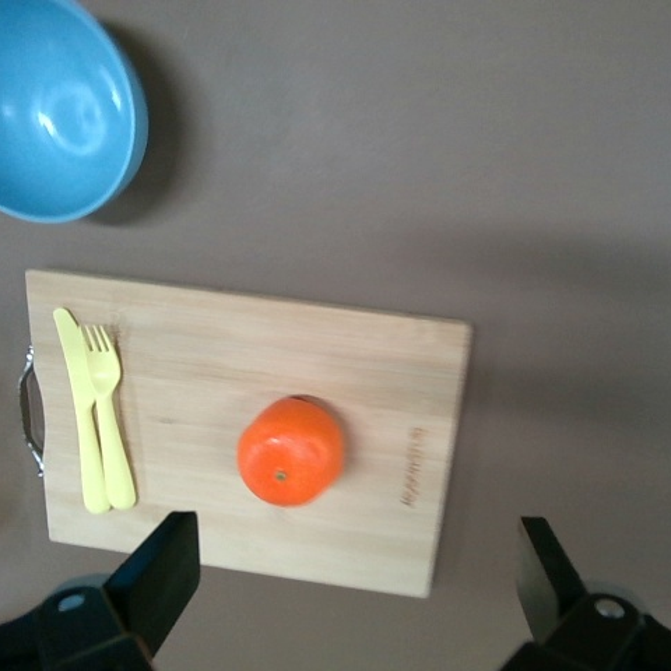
From this vantage point, how far off is the orange at (291, 450), in millimeters? A rough figure will do. Reply in plain English.
About 362 millimetres from the camera.
Estimate how far from the lens the cutting board is. [millimeters] A rough figure will do. Reply in plain English.
About 406 millimetres from the camera.
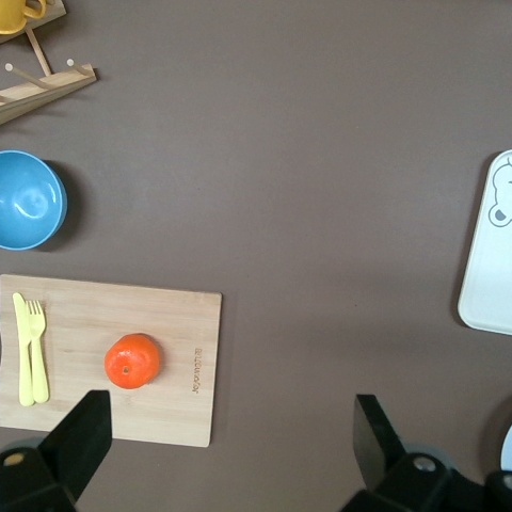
From this vantage point, how far off is the orange at (131, 360), in millimeters? A rough figure will do. Reply in plain English.
About 560 millimetres from the camera.
Estimate how far from the lens the cutting board at (89, 315) is. [millimeters] A rough figure will do. Reply in plain English.
About 613 millimetres from the camera.
